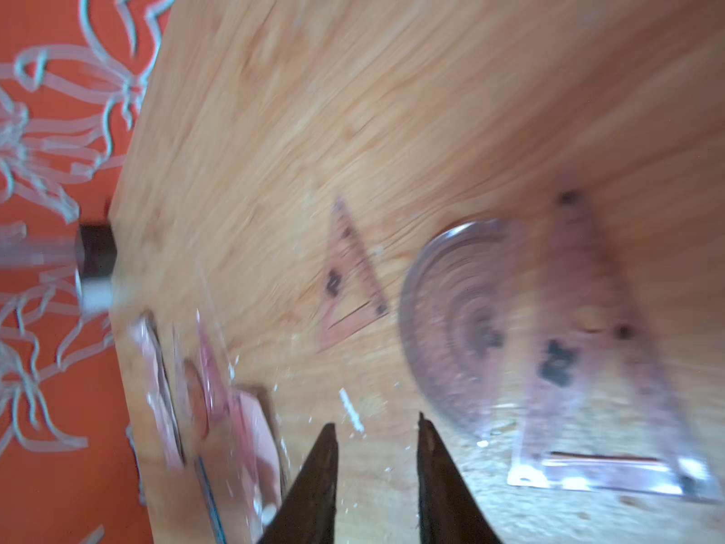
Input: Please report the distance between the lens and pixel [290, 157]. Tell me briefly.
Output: Pixel [290, 157] sits about 8.9 inches away.
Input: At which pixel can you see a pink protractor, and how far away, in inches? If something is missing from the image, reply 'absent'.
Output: [452, 325], 5.9 inches
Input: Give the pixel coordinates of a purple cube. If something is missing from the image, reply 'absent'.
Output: absent
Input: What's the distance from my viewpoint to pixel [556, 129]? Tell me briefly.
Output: Pixel [556, 129] sits about 4.4 inches away.
